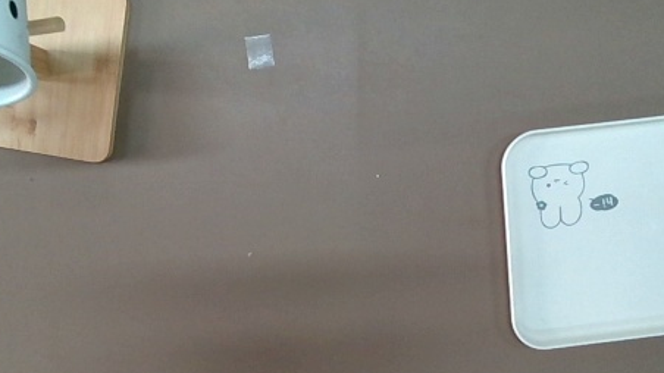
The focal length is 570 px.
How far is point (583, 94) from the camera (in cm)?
54.2
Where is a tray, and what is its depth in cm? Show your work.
Location: (641, 222)
Endpoints: (633, 120), (658, 333)
Size in the image = sqrt((658 - 633)^2 + (333 - 120)^2) = 214 px
Actual size ≈ 21.6 cm
Depth = focal length * actual size / size in the image = 570 * 21.6 / 214 = 57.5 cm
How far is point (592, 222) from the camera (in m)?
0.557
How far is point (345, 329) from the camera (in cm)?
56.9
